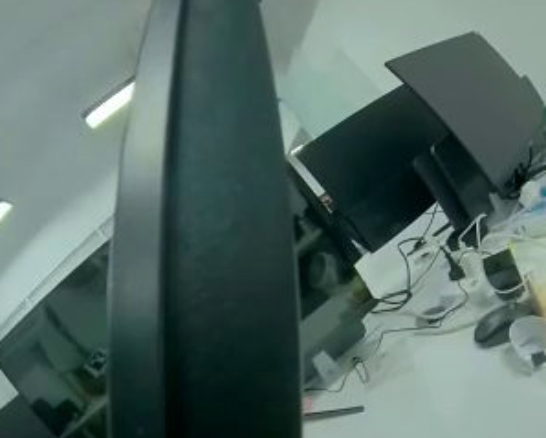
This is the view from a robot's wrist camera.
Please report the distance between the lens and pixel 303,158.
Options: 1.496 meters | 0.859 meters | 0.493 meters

0.859 meters

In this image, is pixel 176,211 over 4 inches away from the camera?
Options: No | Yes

No

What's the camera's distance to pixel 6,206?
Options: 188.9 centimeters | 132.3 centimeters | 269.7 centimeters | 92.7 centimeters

188.9 centimeters

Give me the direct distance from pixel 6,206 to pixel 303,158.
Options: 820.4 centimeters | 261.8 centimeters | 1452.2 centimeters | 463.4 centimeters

261.8 centimeters

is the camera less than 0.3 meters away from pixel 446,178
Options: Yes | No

No

